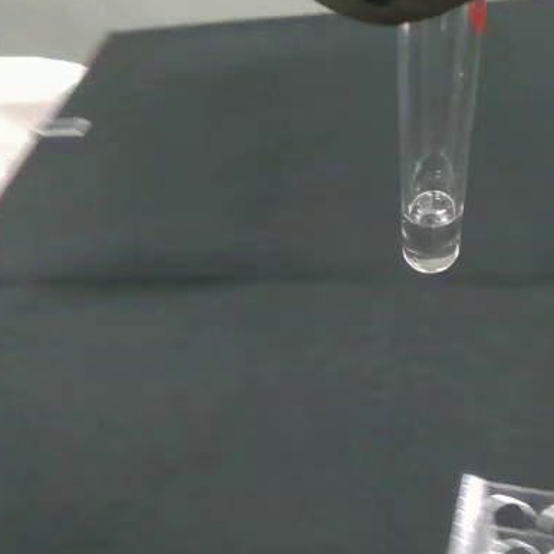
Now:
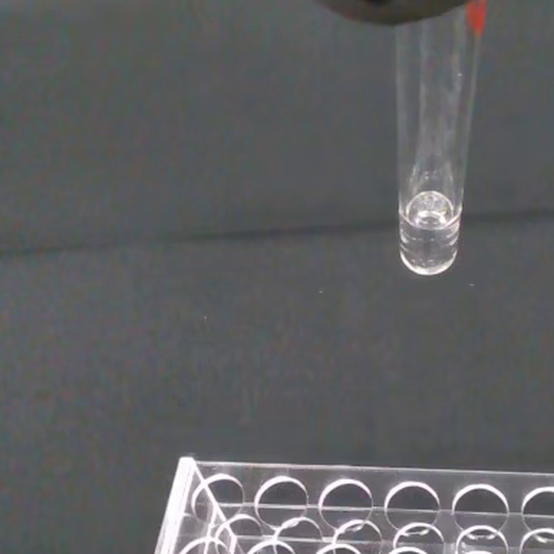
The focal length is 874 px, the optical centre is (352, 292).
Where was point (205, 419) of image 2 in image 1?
[462, 447]
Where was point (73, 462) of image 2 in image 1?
[340, 471]
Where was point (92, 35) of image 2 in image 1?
[353, 89]
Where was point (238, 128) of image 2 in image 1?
[490, 180]
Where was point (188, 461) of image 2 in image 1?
[472, 478]
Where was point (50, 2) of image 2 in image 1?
[315, 58]
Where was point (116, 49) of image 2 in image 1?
[375, 102]
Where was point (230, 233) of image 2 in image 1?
[483, 276]
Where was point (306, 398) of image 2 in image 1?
out of view
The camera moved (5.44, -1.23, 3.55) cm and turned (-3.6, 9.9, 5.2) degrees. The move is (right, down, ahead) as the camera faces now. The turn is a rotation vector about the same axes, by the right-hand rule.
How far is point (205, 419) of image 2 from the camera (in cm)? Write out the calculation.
In image 1: (462, 447)
Lens distortion: small
With the camera's turn undone = (462, 447) rotated by (3.6, -9.9, -5.2) degrees = (321, 386)
Disparity in x = 321 - 205 = 116 px
Pixels from centre = 321 - 352 = -31 px
Depth = (focal length · move right - pixels from centre · move ahead) / disparity = (874 · 5.44 - (-31) · 3.55) / 116 = (4754.56 - (-110.05)) / 116 = 4864.61 / 116 = 41.9 cm
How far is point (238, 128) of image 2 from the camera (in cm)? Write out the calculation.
In image 1: (490, 180)
Lens distortion: small
With the camera's turn undone = (490, 180) rotated by (3.6, -9.9, -5.2) degrees = (325, 120)
Disparity in x = 325 - 238 = 87 px
Pixels from centre = 325 - 352 = -27 px
Depth = (focal length · move right - pixels from centre · move ahead) / disparity = (874 · 5.44 - (-27) · 3.55) / 87 = (4754.56 - (-95.85)) / 87 = 4850.41 / 87 = 55.8 cm
